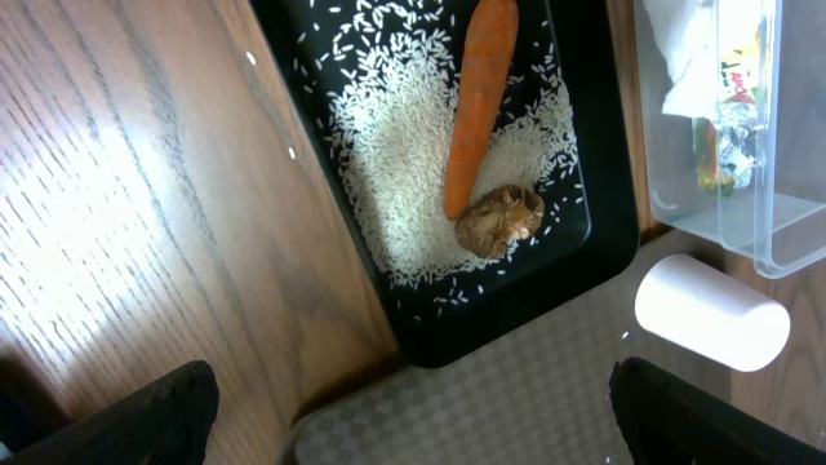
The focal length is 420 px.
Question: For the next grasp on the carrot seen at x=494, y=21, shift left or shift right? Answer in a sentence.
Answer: Aligning the TCP with the carrot seen at x=494, y=21 requires a shift to the right.

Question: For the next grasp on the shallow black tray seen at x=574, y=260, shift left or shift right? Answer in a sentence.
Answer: Aligning the TCP with the shallow black tray seen at x=574, y=260 requires a shift to the right.

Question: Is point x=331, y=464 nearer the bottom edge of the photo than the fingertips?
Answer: Yes.

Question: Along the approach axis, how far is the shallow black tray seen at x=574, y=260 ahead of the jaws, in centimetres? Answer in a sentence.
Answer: For the fingertips to be even with the shallow black tray seen at x=574, y=260, the arm must advance 21.5 cm.

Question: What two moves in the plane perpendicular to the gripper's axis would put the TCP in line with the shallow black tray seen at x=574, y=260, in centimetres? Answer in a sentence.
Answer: The alignment correction needed for the shallow black tray seen at x=574, y=260 in the end effector's frame is 12.4 cm to the right and 9.1 cm down.

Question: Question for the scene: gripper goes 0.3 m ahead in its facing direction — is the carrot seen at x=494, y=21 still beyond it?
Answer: No.

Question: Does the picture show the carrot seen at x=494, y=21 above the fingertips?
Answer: Yes.

